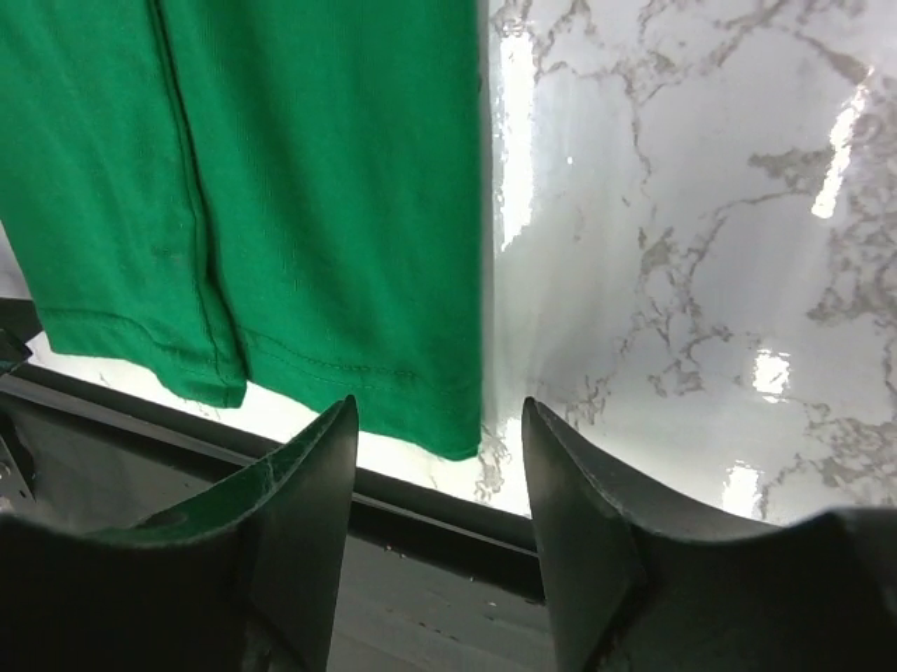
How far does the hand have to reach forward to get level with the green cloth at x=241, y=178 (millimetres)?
About 51 mm.
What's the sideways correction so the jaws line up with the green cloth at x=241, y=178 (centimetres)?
Left: 5.4 cm.
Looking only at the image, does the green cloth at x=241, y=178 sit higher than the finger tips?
Yes.
